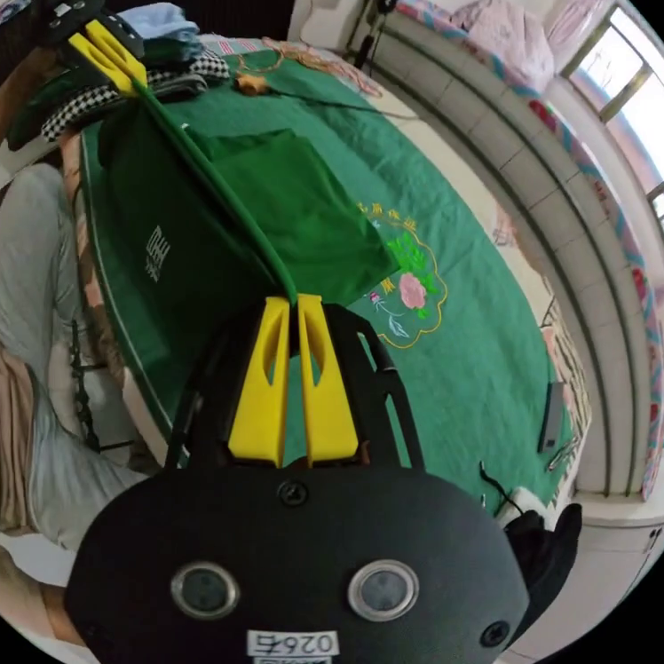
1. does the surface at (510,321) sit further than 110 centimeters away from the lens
no
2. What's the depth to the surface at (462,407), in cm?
57.2 centimeters
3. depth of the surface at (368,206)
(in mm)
613 millimeters
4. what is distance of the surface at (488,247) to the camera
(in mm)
731 millimeters
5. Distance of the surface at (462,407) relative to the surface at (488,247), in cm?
53.0 centimeters
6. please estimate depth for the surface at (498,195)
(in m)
1.305 meters
